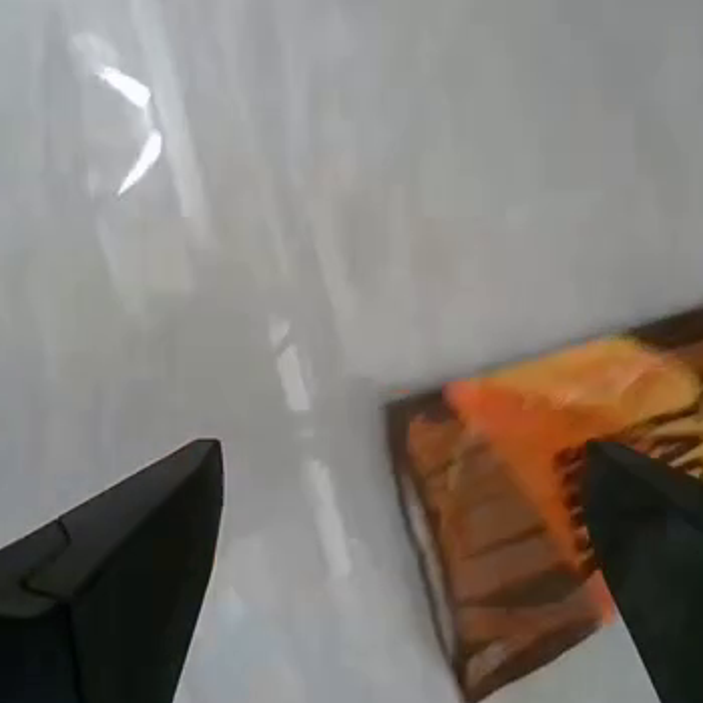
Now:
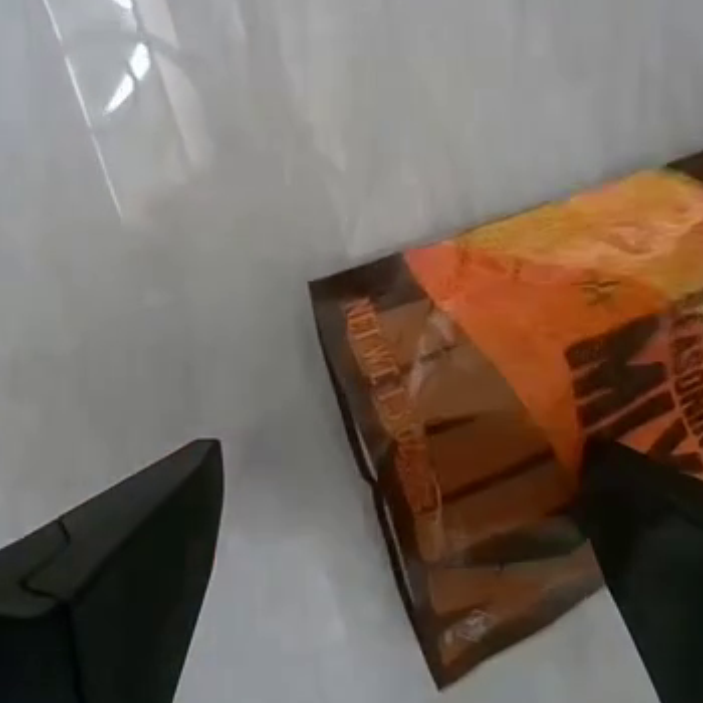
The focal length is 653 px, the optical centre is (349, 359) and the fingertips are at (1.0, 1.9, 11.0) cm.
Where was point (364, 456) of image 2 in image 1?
[414, 531]
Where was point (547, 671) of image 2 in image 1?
[553, 696]
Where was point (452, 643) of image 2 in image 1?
[475, 670]
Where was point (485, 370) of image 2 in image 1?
[500, 467]
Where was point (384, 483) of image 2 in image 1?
[437, 546]
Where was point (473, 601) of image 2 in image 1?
[491, 634]
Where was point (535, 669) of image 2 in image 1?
[543, 695]
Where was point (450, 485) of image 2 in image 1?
[476, 545]
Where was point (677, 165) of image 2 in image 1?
[633, 331]
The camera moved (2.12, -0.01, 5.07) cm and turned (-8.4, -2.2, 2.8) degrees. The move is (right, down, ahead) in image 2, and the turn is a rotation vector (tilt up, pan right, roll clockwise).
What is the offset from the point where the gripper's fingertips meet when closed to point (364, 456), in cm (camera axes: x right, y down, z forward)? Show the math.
In image 1: (414, 531)
Lens distortion: small
With the camera's turn undone = (414, 531) rotated by (8.4, 2.2, -2.8) degrees = (443, 428)
Disparity in x = 443 - 364 = 79 px
Pixels from centre = 443 - 349 = 94 px
Depth = (focal length * move right - pixels from centre * move ahead) / disparity = (653 * 2.12 - 94 * 5.07) / 79 = (1384.36 - 476.58) / 79 = 907.78 / 79 = 11.5 cm
Right of the camera = (x - centre x) * depth / focal length = (364 - 349) * 11.5 / 653 = 0.3 cm
Down from the camera = (y - centre y) * depth / focal length = (456 - 359) * 11.5 / 653 = 1.7 cm
Offset = (right, down, depth) - fingertips = (0.3, 1.7, 11.5) - (1.0, 1.9, 11.0) = (-0.7, -0.2, 0.5) cm
Would closing now pinch that exact spot? yes
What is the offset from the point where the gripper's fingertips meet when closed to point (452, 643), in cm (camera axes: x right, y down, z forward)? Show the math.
In image 1: (475, 670)
Lens distortion: small
With the camera's turn undone = (475, 670) rotated by (8.4, 2.2, -2.8) degrees = (506, 555)
Disparity in y = 555 - 643 = -88 px
Pixels from centre = 555 - 359 = 196 px
Depth = (focal length * move down - pixels from centre * move ahead) / disparity = (653 * (-0.01) - 196 * 5.07) / (-88) = (-6.53 - 993.72) / (-88) = -1000.25 / (-88) = 11.4 cm
Right of the camera = (x - centre x) * depth / focal length = (452 - 349) * 11.4 / 653 = 1.8 cm
Down from the camera = (y - centre y) * depth / focal length = (643 - 359) * 11.4 / 653 = 5.0 cm
Offset = (right, down, depth) - fingertips = (1.8, 5.0, 11.4) - (1.0, 1.9, 11.0) = (0.8, 3.1, 0.4) cm
Would closing now pinch that exact spot? no
